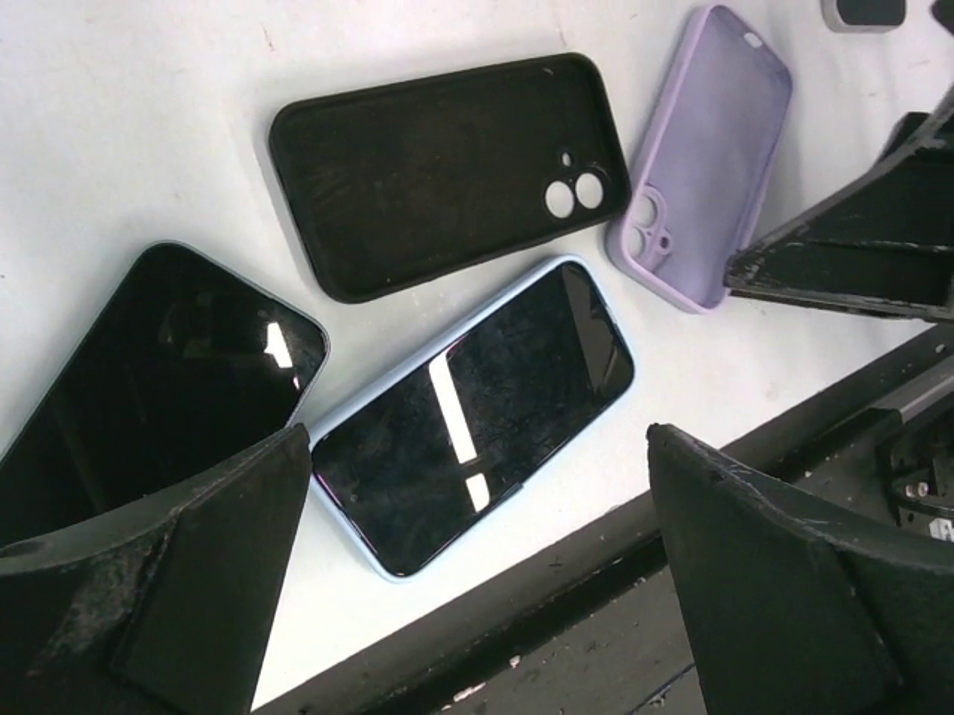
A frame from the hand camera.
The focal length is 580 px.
Prompt: the depth at the purple case at x=707, y=152?
Response: 30.7 cm

Prompt: The black case at x=415, y=182 width?
Response: 7.7 cm

Prompt: Next: overall length of the phone at x=441, y=440.
Response: 14.7 cm

Prompt: Could you estimate how far the phone at x=441, y=440 is from the camera?
Response: 23.6 cm

